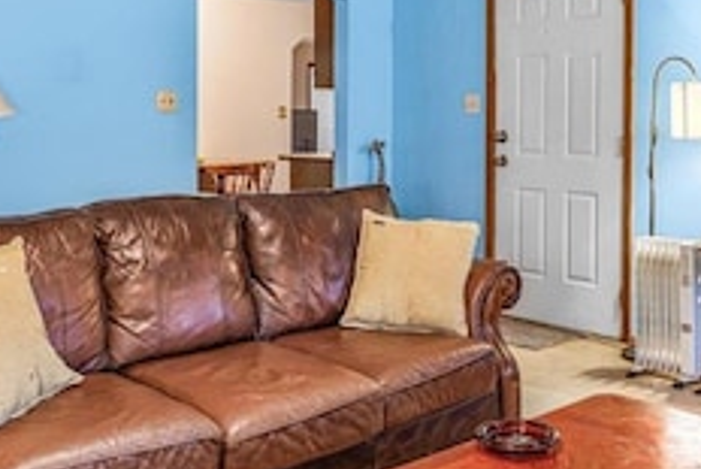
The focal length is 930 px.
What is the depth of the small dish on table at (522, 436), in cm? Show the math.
Endpoints: (475, 438), (559, 438)
Actual size ~ 19.6 cm
Size in pixels = 559 - 475 = 84 px
Distance from the camera = focal length * actual size / size in pixels = 930 * 19.6 / 84 = 217.0 cm
